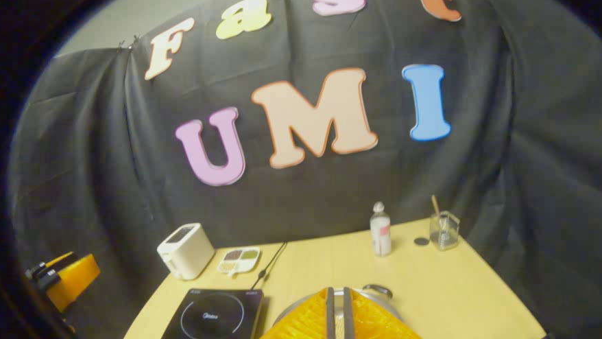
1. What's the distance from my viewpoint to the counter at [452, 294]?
35.3 centimeters
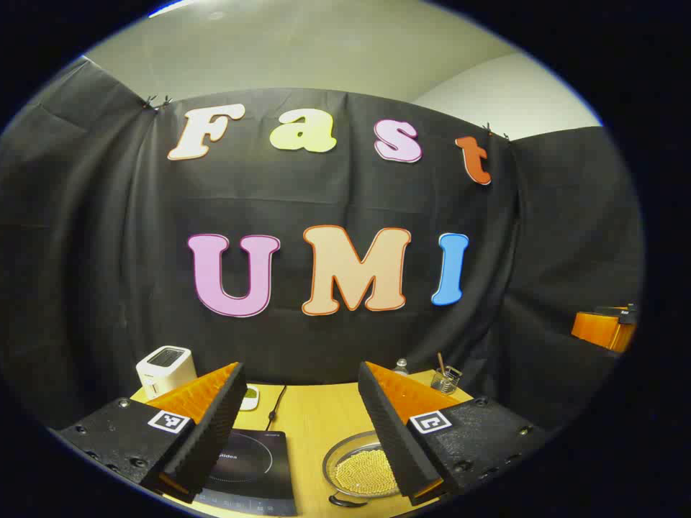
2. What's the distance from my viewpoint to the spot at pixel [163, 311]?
61.0 centimeters
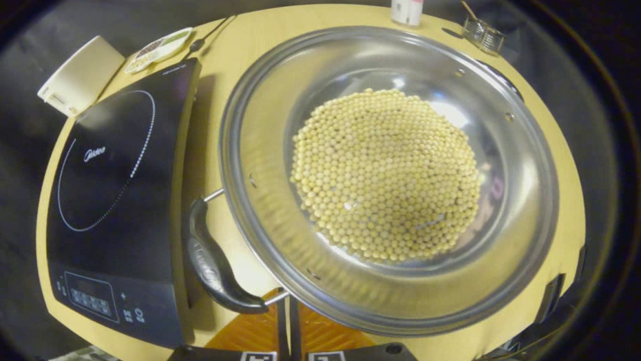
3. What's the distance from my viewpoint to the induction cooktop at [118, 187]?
13.9 centimeters
